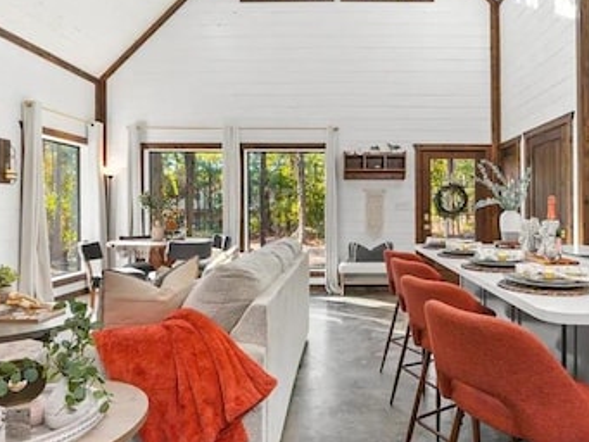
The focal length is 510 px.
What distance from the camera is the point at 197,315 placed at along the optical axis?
6.56 feet

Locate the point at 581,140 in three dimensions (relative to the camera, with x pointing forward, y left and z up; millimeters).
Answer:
(4612, -2532, 717)

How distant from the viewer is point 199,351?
191cm

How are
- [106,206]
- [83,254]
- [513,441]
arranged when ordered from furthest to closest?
1. [106,206]
2. [83,254]
3. [513,441]

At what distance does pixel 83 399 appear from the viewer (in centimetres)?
147

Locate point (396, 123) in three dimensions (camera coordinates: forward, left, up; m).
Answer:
(7.12, -1.41, 1.37)

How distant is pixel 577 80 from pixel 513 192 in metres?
2.39

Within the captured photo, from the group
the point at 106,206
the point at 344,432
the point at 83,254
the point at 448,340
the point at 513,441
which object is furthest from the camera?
the point at 106,206

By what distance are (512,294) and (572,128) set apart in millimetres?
3678

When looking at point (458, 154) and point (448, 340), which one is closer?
point (448, 340)

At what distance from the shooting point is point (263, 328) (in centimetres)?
213

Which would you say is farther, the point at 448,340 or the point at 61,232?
the point at 61,232

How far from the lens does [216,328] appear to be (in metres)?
1.98

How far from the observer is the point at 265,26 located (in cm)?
705

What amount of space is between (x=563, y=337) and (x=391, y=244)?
4999 mm

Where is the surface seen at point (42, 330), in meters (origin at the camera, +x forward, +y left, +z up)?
(2.78, 1.41, -0.61)

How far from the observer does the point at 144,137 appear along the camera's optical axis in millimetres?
7133

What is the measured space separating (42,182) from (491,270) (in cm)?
477

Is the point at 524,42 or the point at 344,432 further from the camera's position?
the point at 524,42

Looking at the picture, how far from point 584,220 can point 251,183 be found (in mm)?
4266

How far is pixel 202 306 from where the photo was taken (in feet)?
7.16

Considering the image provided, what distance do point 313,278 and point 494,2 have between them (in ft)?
14.9

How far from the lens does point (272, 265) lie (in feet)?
9.37
